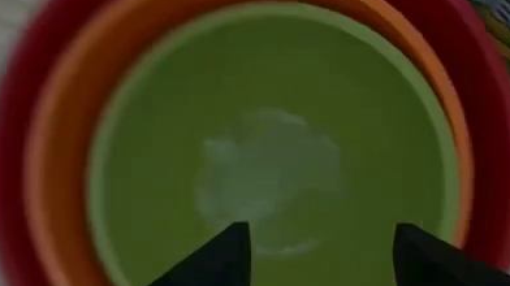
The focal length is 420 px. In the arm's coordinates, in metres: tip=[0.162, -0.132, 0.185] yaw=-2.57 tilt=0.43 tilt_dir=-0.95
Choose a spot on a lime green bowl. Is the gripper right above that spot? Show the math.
Lime green bowl: pixel (271, 176)
Spot straight below the gripper: (301, 211)
Gap right in the picture ≈ -0.020 m
Gap up in the picture ≈ 0.022 m
Picture right, in the arm's axes = (cos(yaw), sin(yaw)) = (cos(-2.57), sin(-2.57)) = (-0.841, -0.541)
Picture up, in the arm's axes = (-sin(yaw), cos(yaw)) = (0.541, -0.841)
Move = gap right · picture right + gap up · picture up = -0.020 · (-0.841, -0.541) + 0.022 · (0.541, -0.841) = (0.029, -0.008) m
Goal = tip + move = (0.162, -0.132) + (0.029, -0.008) = (0.191, -0.140) m
Distance to move = √(0.029² + (-0.008)²) = 0.030 m
Lined up (within 0.02 m)? 0.030 ≥ 0.02, so no
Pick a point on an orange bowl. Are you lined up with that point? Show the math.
Orange bowl: pixel (74, 124)
Spot straight below the gripper: (301, 211)
Gap right in the picture ≈ -0.119 m
Gap up in the picture ≈ 0.047 m
Picture right, in the arm's axes = (cos(yaw), sin(yaw)) = (cos(-2.57), sin(-2.57)) = (-0.841, -0.541)
Picture up, in the arm's axes = (-sin(yaw), cos(yaw)) = (0.541, -0.841)
Move = gap right · picture right + gap up · picture up = -0.119 · (-0.841, -0.541) + 0.047 · (0.541, -0.841) = (0.126, 0.025) m
Goal = tip + move = (0.162, -0.132) + (0.126, 0.025) = (0.288, -0.107) m
Distance to move = √(0.126² + 0.025²) = 0.128 m
Lined up (within 0.02 m)? 0.128 ≥ 0.02, so no
